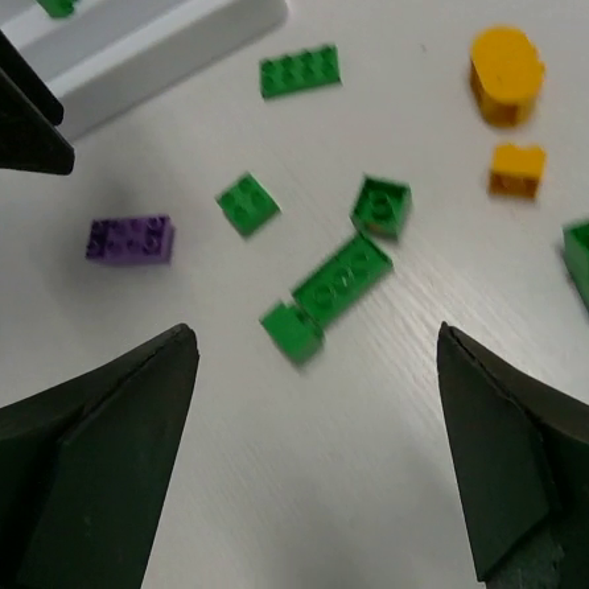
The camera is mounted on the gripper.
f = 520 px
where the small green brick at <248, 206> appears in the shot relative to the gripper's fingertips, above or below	above
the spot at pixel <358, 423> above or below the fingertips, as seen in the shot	below
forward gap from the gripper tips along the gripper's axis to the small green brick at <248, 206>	19 cm
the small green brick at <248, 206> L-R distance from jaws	6 cm to the left
